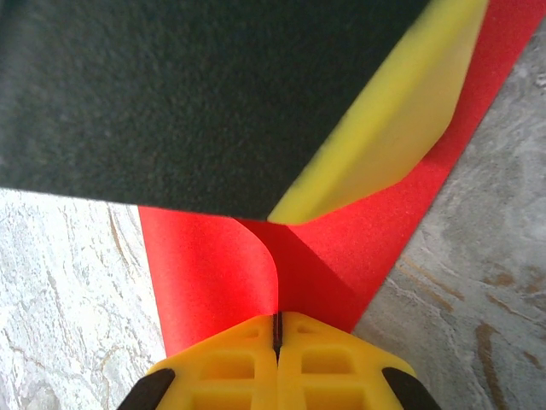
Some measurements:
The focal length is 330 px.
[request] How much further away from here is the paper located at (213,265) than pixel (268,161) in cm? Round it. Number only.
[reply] 7
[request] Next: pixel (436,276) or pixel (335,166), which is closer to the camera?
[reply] pixel (335,166)
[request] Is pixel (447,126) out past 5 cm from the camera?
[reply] yep
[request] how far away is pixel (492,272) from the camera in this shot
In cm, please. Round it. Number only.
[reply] 7
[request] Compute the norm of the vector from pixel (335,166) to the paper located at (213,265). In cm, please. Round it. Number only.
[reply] 7
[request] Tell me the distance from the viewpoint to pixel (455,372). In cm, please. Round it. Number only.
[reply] 8
